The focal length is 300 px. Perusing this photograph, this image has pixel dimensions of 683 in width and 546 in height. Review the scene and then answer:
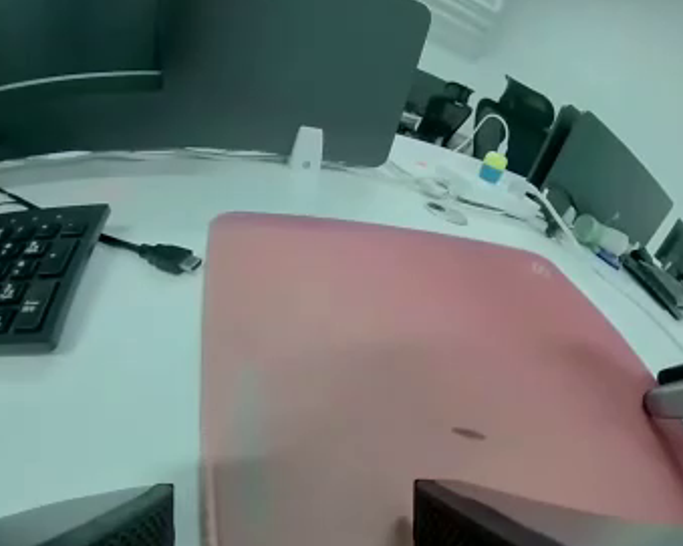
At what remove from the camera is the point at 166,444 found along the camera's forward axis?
0.095m

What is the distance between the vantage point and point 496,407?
0.124m

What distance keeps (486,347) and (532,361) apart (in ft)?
0.104

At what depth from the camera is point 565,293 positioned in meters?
0.317

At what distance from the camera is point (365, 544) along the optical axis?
0.275 feet

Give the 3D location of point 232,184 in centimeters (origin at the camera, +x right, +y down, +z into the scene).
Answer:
(-11.7, -10.1, 32.5)

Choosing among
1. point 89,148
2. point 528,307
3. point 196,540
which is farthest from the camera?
point 89,148

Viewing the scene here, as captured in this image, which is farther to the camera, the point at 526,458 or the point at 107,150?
the point at 107,150

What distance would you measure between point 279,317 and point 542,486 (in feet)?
0.475

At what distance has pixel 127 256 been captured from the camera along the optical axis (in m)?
0.183

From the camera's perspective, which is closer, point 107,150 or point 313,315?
point 313,315

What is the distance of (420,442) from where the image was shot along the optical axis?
0.104m

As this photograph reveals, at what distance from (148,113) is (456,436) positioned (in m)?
0.433

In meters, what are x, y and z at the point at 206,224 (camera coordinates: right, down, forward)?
(-0.111, -0.044, 0.243)

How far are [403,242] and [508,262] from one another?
133mm

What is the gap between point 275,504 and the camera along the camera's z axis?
0.090m

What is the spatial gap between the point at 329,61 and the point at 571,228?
63.9 cm

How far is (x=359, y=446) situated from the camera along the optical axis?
0.098 meters

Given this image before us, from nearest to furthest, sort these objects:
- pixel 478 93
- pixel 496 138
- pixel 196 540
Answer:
pixel 196 540, pixel 496 138, pixel 478 93

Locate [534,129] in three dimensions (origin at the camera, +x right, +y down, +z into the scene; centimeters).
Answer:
(95.6, -73.1, 139.5)

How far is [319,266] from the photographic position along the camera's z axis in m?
0.216

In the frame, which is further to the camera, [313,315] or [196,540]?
[313,315]
